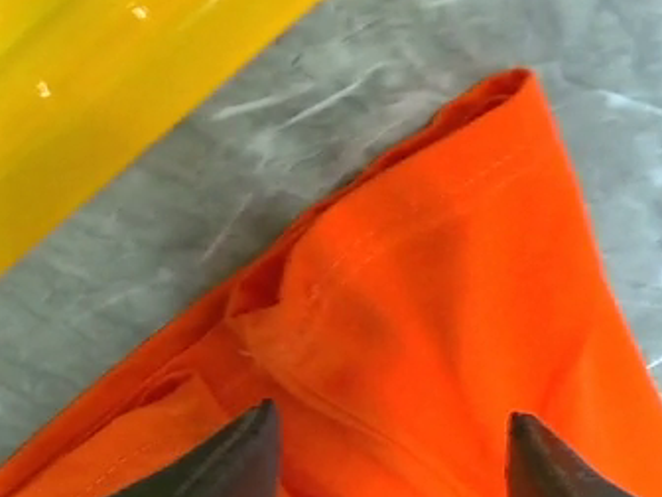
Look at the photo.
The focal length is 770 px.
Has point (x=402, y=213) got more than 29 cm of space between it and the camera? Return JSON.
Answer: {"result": false}
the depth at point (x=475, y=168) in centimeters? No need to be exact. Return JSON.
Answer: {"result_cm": 20}
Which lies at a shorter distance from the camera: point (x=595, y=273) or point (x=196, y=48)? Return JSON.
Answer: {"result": "point (x=196, y=48)"}
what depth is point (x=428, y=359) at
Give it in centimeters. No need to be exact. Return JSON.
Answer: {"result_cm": 21}
